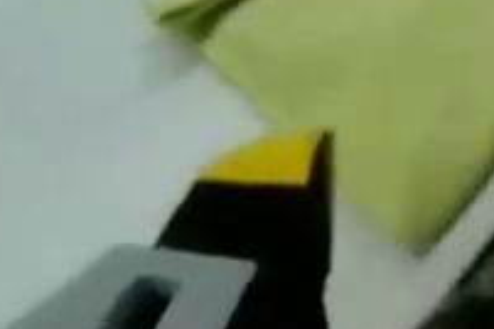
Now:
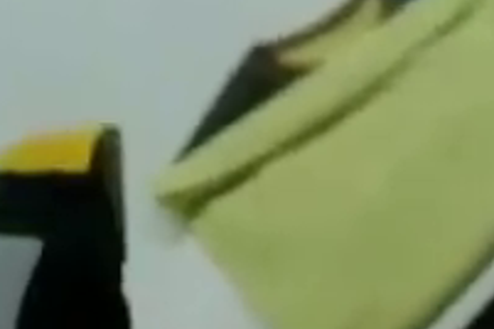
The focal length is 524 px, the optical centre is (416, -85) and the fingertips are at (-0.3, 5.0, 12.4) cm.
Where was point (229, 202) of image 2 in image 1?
[247, 11]
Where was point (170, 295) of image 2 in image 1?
[179, 137]
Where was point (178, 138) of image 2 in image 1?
out of view
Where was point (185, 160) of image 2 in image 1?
out of view
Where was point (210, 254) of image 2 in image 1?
[227, 80]
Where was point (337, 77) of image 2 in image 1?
out of view
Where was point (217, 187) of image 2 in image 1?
out of view
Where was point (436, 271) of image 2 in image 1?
out of view
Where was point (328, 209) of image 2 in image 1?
[371, 7]
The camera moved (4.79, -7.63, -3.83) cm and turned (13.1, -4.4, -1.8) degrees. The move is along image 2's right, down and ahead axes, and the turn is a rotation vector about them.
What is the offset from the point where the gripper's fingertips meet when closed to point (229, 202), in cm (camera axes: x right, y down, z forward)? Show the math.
Match in image 1: (247, 11)
Lens distortion: too large to triangulate
Depth ≈ 27.1 cm
Right of the camera ≈ -11.5 cm
Down from the camera ≈ 17.6 cm
From the fingertips = (right, down, depth) - fingertips = (-11.5, 17.6, 27.1) - (-0.3, 5.0, 12.4) = (-11.2, 12.6, 14.7) cm
If I closed now, would that point be between the fingertips? no
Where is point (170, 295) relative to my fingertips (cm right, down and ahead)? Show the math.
Match in image 1: (179, 137)
Lens distortion: too large to triangulate
Depth ≈ 21.3 cm
Right of the camera ≈ -13.9 cm
Down from the camera ≈ 21.6 cm
From the fingertips = (right, down, depth) - fingertips = (-13.9, 21.6, 21.3) - (-0.3, 5.0, 12.4) = (-13.6, 16.6, 8.9) cm
If I closed now, would that point be between the fingertips? no
